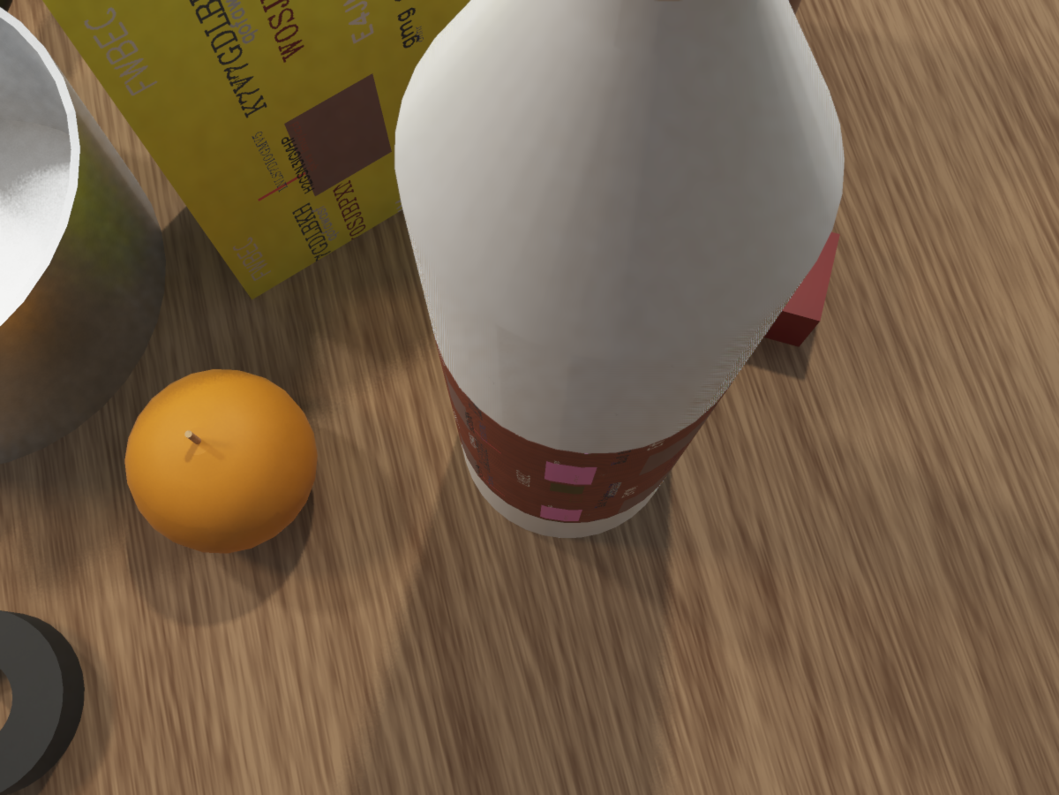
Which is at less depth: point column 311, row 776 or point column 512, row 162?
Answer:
point column 512, row 162
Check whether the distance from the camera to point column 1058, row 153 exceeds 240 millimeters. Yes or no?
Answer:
yes
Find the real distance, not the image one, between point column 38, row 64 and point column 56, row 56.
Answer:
93 millimeters
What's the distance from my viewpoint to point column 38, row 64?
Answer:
386 millimeters
